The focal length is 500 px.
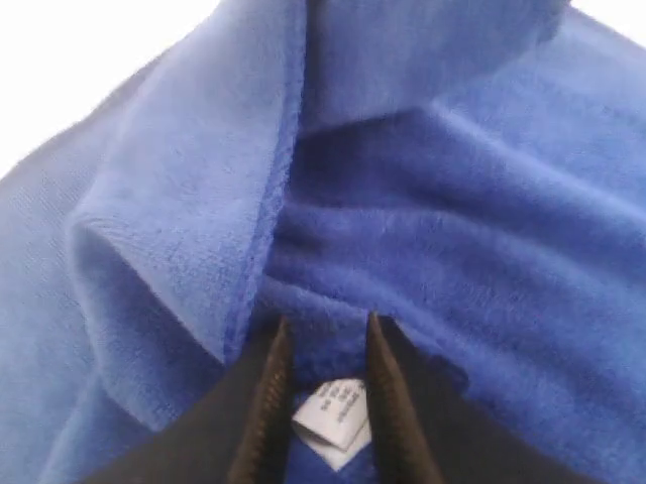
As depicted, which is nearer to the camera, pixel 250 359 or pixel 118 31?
pixel 250 359

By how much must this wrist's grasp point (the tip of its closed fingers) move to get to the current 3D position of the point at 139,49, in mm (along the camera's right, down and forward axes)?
(-78, -103, 90)

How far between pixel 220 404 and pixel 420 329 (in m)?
0.069

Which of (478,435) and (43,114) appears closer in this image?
(478,435)

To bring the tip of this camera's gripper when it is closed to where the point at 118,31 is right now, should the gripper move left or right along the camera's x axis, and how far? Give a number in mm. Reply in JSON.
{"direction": "left", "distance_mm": 89}

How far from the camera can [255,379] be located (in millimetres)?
87

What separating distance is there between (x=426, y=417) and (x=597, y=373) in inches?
2.90

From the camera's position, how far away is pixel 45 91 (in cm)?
20.6

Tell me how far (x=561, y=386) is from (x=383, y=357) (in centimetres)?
5.8

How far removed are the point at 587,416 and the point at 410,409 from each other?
0.069m

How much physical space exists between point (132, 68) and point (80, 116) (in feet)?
0.095

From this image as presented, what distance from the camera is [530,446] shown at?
6.7 centimetres

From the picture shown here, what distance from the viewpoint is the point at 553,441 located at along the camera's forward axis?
0.122 m

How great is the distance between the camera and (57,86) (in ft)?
0.676

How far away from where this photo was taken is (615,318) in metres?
0.133

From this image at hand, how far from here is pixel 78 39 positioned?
0.708 feet

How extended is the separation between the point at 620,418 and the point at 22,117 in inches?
8.94

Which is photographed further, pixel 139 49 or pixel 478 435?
pixel 139 49

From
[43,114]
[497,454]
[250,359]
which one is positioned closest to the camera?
[497,454]

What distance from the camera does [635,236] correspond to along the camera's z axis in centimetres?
13.9

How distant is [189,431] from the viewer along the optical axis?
0.071 m

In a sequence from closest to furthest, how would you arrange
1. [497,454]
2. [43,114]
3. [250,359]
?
[497,454]
[250,359]
[43,114]

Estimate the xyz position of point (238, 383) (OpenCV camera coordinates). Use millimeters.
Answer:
(-14, 28, 86)

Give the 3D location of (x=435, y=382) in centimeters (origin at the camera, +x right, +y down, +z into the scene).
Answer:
(2.0, 2.8, 8.6)

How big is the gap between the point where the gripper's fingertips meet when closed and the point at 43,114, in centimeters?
15.7

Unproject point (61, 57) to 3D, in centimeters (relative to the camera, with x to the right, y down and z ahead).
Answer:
(-11.0, -6.8, 21.2)

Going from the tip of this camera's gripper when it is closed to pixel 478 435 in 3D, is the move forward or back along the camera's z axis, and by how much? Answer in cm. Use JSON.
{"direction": "back", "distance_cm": 4.9}
